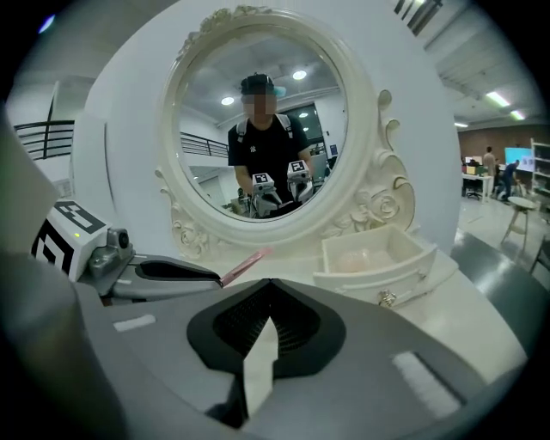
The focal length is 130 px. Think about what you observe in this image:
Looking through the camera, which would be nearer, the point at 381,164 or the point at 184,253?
the point at 381,164

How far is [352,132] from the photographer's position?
19.2 centimetres

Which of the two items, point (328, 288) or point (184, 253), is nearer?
point (328, 288)

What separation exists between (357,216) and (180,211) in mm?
445

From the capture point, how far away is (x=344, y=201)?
0.221m

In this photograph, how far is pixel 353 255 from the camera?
0.713 ft

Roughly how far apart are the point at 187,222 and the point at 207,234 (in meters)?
0.074

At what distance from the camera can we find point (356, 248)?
0.215m

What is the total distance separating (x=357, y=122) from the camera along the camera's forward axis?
0.181 metres

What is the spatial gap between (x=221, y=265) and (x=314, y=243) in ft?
0.862

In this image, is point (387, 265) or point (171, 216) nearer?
point (387, 265)

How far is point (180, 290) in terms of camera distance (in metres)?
0.090

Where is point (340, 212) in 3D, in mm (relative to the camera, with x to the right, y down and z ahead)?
(130, -8, 236)

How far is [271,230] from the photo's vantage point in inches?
10.76

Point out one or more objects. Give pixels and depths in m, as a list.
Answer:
- drawer [378,258]: 0.197 m

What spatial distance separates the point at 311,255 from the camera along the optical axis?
287 mm

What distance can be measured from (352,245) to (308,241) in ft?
0.301

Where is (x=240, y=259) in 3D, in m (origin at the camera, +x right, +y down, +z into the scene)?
(-0.091, 0.115, 0.340)
